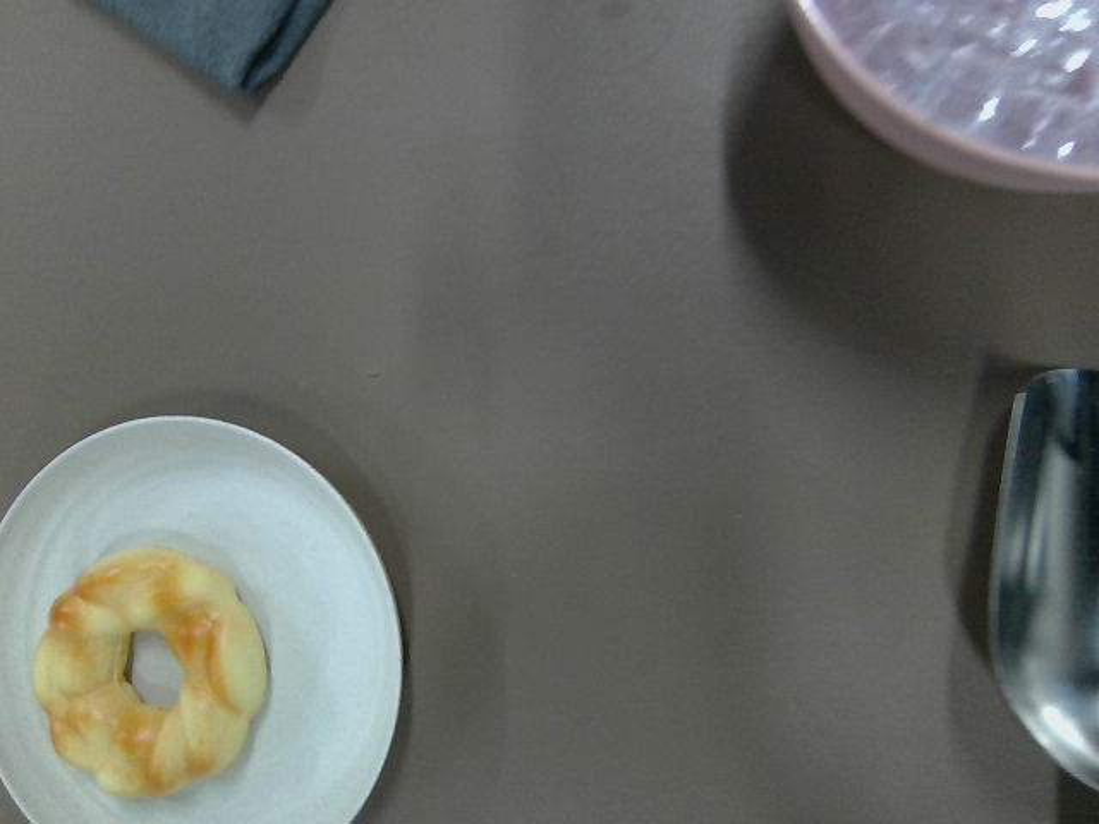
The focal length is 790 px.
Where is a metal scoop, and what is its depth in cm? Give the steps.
Position in the image: (1043, 618)
Endpoints: (1044, 373), (1044, 747)
Span in pixels = 747 − 373 = 374 px
Real span ≈ 12.8 cm
Depth = focal length × real span / span in pixels = 790 × 12.8 / 374 = 27.0 cm
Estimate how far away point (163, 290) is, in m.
0.37
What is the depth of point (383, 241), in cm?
35.0
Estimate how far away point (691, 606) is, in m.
0.32
